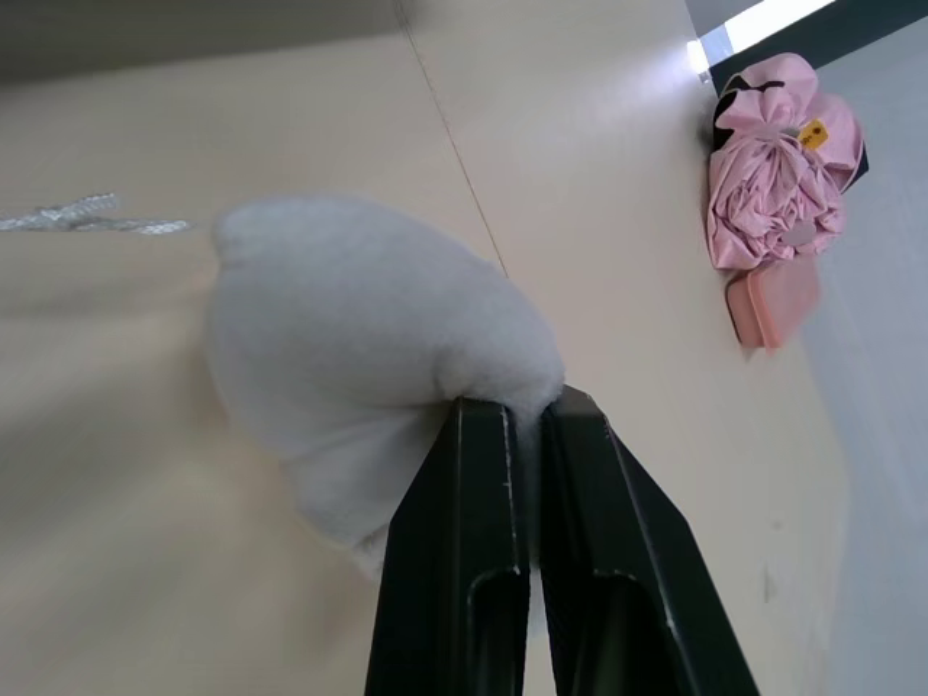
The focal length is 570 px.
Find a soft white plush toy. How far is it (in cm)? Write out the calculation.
Pixel: (355, 319)
Edge pixels: (256, 438), (456, 244)
Apparent size = sqrt((456 - 256)^2 + (438 - 244)^2) = 279 px
Physical size ≈ 4.4 cm
Distance = focal length * physical size / apparent size = 570 * 4.4 / 279 = 9.0 cm
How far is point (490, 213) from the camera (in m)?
0.214
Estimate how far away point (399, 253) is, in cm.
8.7
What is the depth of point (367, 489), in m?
0.095
